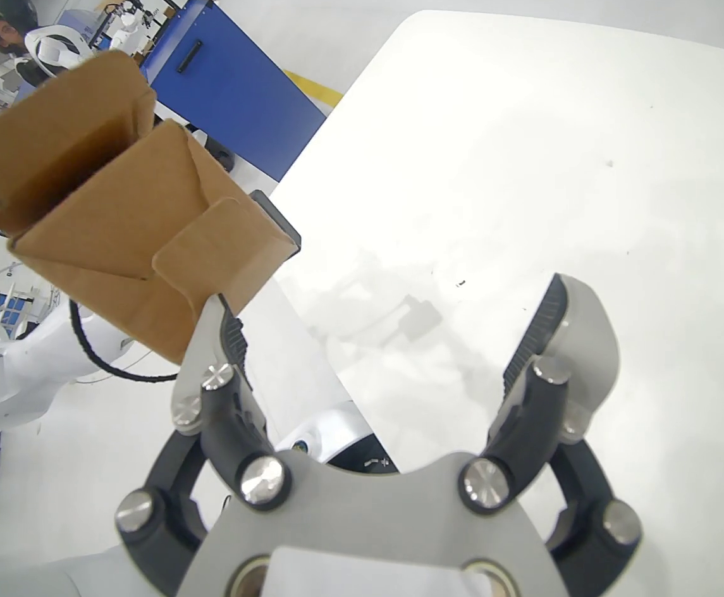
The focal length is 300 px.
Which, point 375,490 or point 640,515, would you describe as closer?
point 375,490

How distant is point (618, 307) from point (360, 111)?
0.531 metres

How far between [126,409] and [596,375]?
2.874m

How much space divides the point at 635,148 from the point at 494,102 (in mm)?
193

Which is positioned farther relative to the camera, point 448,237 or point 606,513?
point 448,237

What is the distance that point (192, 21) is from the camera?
0.986 m

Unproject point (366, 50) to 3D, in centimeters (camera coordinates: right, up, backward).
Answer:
(4.0, 153.5, -174.2)

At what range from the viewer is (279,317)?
160.4cm

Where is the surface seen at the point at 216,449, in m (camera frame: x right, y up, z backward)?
(-0.033, -0.035, -0.072)

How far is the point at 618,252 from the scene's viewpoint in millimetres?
287

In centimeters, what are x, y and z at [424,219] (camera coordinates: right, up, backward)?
(9.4, 11.1, -42.2)

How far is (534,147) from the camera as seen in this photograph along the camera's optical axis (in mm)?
359

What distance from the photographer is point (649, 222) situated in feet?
0.908

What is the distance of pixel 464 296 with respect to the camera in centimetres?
36.3

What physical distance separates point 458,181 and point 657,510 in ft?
1.283

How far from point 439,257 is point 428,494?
360 mm

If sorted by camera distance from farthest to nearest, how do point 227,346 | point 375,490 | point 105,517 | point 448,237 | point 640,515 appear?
1. point 105,517
2. point 448,237
3. point 640,515
4. point 227,346
5. point 375,490

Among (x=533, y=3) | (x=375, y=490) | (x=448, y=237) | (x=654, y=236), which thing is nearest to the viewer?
(x=375, y=490)

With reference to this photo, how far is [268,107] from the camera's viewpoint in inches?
51.42

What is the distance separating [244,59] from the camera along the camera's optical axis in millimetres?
1135

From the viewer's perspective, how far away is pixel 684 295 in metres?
0.250

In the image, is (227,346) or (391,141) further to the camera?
(391,141)

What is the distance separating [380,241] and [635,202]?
0.977ft
